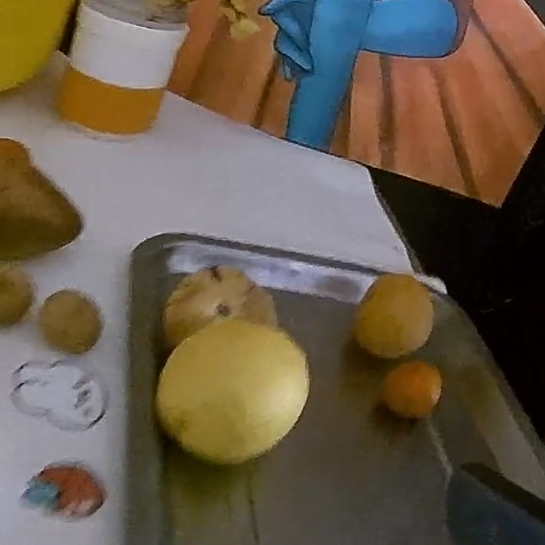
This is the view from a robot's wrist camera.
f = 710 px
Question: Is the large yellow round fruit at 231,390 too wide to fit between gripper fingers opened all the way to 0.04 meters?
[a] No [b] Yes
Answer: [b]

Question: The camera is staying still. Which way should the orange-and-white cup move so it's centred from side to side in the photo?
[a] left [b] right
Answer: [b]

Question: Would getting the large yellow round fruit at 231,390 to the orange-and-white cup involve moving it closer to the camera or farther from the camera?
[a] farther [b] closer
Answer: [a]

Question: If the large yellow round fruit at 231,390 were picked up and set down at the orange-and-white cup, which way would it have moved across the image: left or right?
[a] left [b] right
Answer: [a]

Question: Which way, up or down in the image, would the large yellow round fruit at 231,390 have to slide to end up at the orange-and-white cup?
[a] up [b] down
Answer: [a]

